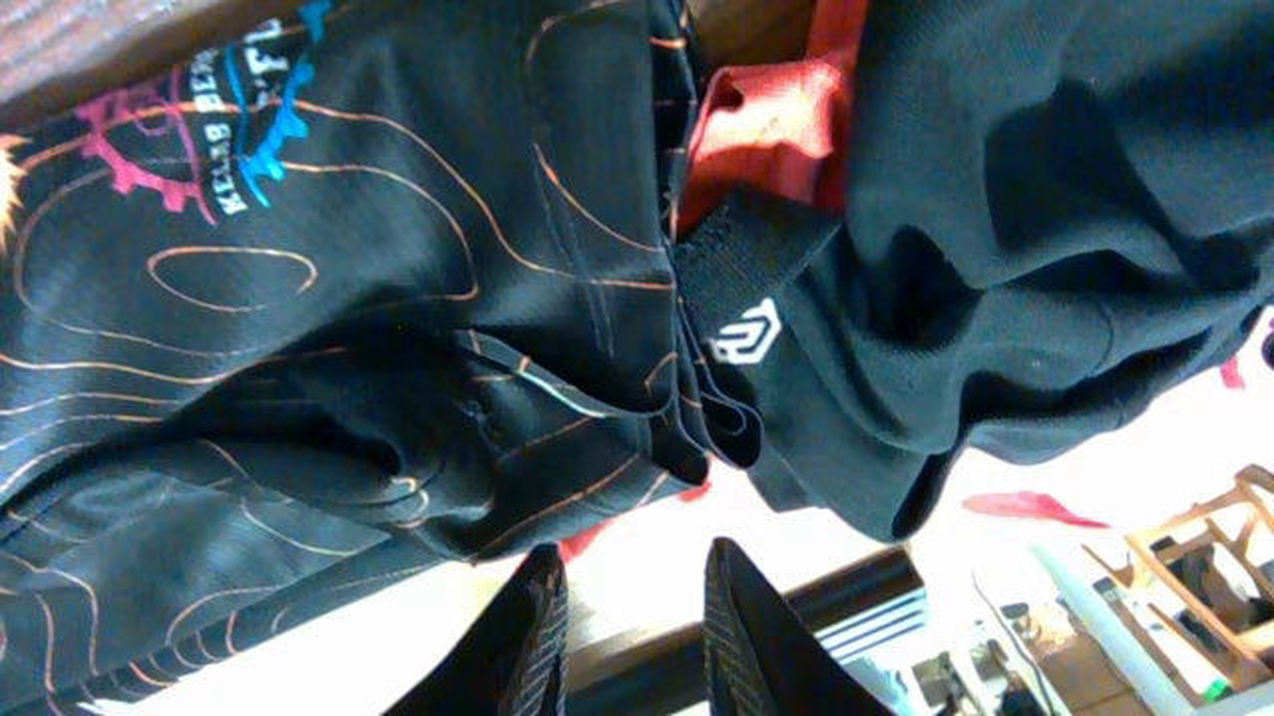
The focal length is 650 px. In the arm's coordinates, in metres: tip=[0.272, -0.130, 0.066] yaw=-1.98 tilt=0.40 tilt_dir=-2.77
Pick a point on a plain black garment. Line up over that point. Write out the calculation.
Plain black garment: at (996, 241)
Where the gripper would land: (550, 336)
Offset right in the picture: about 0.086 m
Offset up in the picture: about 0.022 m
Picture right, in the arm's axes = (cos(yaw), sin(yaw)) = (cos(-1.98), sin(-1.98)) = (-0.398, -0.917)
Picture up, in the arm's axes = (-sin(yaw), cos(yaw)) = (0.917, -0.398)
Move = offset right * picture right + offset up * picture up = 0.086 * (-0.398, -0.917) + 0.022 * (0.917, -0.398) = (-0.014, -0.088) m
Target = tip + move = (0.272, -0.130) + (-0.014, -0.088) = (0.258, -0.218) m
Distance to move = sqrt((-0.014)^2 + (-0.088)^2) = 0.089 m
Lined up to begin with (within 0.02 m)? 0.089 >= 0.02, so no
